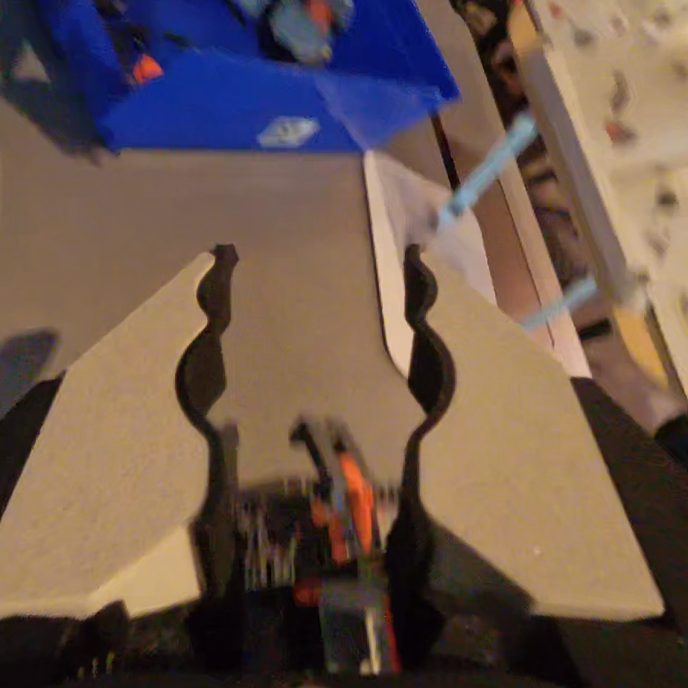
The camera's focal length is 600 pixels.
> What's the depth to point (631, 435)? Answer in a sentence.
The camera is separated from point (631, 435) by 9 centimeters.
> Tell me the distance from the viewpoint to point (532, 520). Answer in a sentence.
Seen from the camera, point (532, 520) lies at a depth of 7 centimeters.
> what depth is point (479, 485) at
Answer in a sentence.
The camera sees point (479, 485) at a depth of 8 centimeters.
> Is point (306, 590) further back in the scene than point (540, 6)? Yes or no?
no
